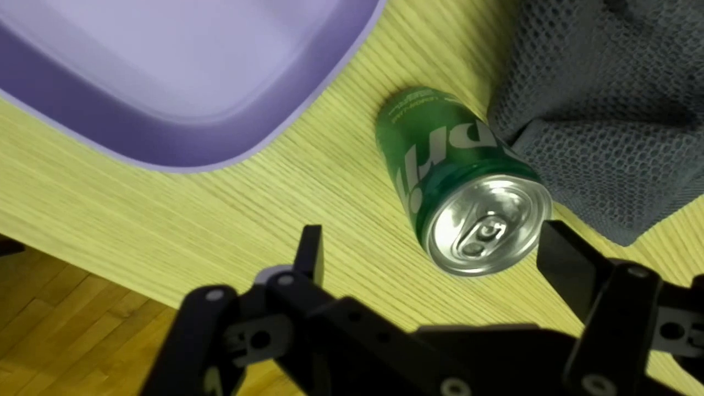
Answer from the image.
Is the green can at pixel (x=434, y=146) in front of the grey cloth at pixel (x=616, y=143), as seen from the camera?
yes
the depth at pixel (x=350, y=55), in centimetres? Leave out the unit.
19.4
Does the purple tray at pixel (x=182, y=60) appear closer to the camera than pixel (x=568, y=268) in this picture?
no
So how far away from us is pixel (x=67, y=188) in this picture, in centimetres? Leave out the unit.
24.5
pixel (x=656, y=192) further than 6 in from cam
yes
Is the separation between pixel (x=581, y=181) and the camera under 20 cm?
no
